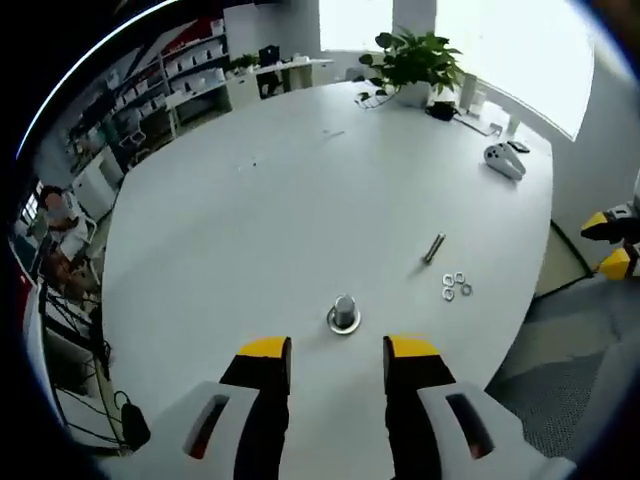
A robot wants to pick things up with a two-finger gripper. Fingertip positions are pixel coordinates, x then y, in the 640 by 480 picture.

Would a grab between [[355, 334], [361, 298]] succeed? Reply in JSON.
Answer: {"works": true}

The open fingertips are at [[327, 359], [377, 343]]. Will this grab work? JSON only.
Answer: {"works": false, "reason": "misses"}

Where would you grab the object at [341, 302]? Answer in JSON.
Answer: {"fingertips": [[315, 315], [372, 313]]}

